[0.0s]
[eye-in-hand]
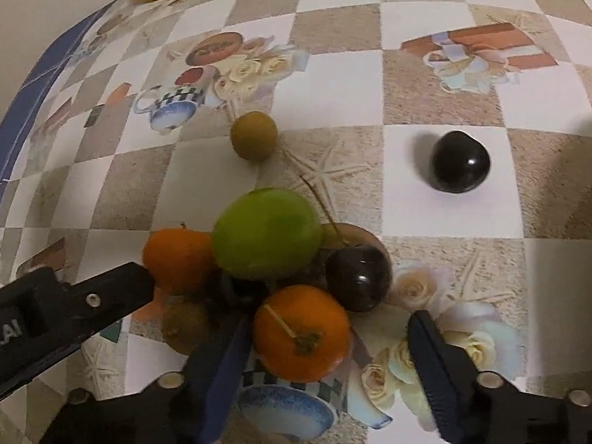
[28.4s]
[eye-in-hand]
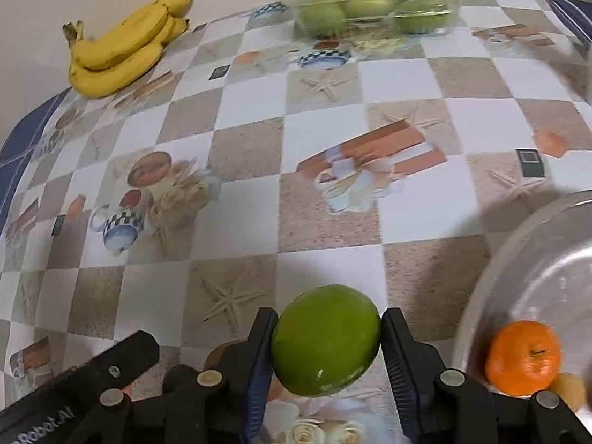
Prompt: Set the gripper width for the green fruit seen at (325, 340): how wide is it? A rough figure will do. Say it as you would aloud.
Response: four centimetres

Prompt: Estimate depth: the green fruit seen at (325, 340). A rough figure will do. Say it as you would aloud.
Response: ten centimetres

